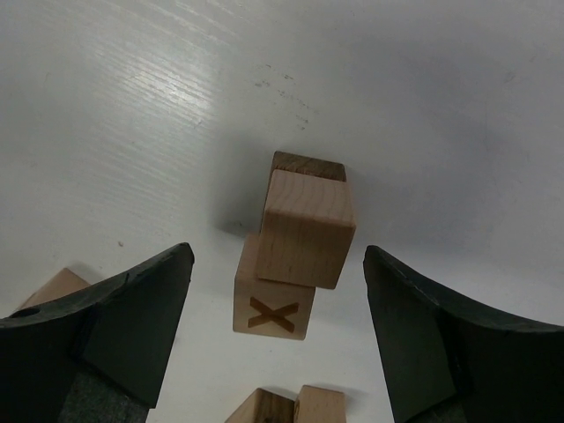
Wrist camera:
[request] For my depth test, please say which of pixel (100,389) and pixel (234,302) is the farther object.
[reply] pixel (234,302)
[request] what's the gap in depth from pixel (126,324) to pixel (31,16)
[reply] roughly 3.0 centimeters
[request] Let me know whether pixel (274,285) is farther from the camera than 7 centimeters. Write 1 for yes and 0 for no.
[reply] 1
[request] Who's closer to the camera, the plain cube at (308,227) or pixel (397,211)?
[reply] the plain cube at (308,227)
